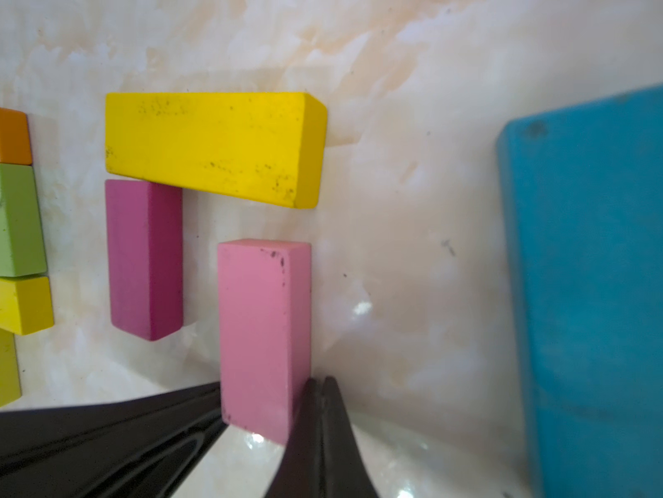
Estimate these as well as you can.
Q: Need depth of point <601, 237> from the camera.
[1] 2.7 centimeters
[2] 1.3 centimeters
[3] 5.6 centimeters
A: [3] 5.6 centimeters
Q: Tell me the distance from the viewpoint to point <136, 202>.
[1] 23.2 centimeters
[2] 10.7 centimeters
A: [2] 10.7 centimeters
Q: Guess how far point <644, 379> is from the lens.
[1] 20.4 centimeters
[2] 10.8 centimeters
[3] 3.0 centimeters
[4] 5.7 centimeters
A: [4] 5.7 centimeters
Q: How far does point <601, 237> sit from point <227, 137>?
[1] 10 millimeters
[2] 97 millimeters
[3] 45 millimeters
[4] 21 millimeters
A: [2] 97 millimeters
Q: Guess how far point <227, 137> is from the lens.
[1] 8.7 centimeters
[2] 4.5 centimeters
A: [1] 8.7 centimeters
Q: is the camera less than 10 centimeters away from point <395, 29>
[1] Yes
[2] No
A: [1] Yes
